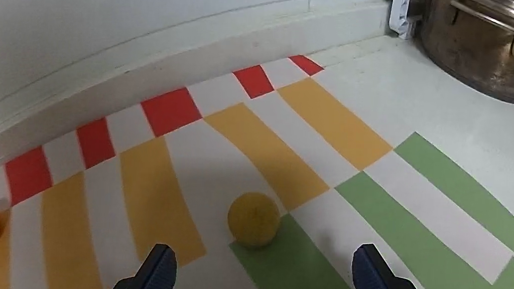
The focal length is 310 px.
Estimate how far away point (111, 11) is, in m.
0.20
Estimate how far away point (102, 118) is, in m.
0.23
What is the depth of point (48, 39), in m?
0.18
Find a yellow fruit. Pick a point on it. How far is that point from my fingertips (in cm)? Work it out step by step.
Where the fingertips would meet: at (266, 250), depth ≈ 12.9 cm
Yellow fruit: at (253, 218), depth ≈ 15.6 cm
Forward = object depth - fingertip depth = 15.6 - 12.9 = 2.7 cm
Right of the fingertips ≈ -0.6 cm
Down from the fingertips ≈ -1.0 cm
Straight-line distance = √(forward² + right² + down²) = √(2.7² + (-0.6)² + (-1.0)²) = 2.9 cm
